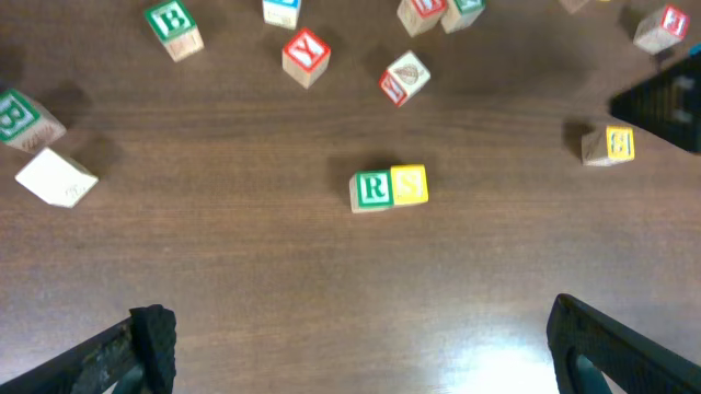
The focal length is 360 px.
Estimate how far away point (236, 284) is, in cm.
29.4
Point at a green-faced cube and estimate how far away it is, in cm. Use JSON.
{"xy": [169, 18], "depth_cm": 28.3}
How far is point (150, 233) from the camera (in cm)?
28.7
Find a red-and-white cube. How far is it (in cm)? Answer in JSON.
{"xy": [308, 50], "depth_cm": 30.0}
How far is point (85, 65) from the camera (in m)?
0.296
